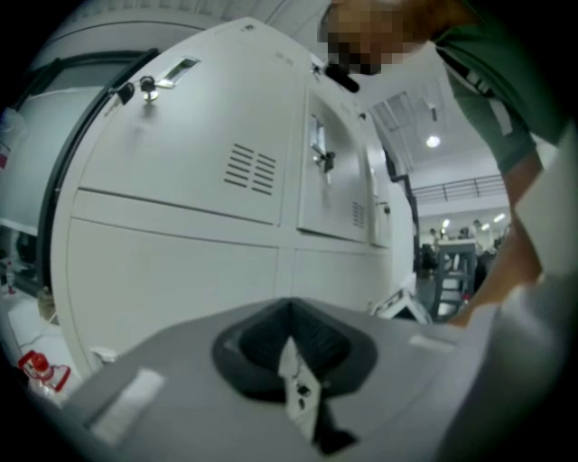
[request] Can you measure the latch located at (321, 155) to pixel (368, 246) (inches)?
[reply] 11.2 inches
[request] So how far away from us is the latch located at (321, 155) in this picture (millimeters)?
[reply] 226 millimeters
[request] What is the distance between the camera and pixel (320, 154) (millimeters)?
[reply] 255 millimeters
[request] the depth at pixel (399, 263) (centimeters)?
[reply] 53.1 centimeters
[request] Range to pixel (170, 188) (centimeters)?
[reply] 11.1 centimeters
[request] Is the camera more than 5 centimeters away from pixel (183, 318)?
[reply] Yes
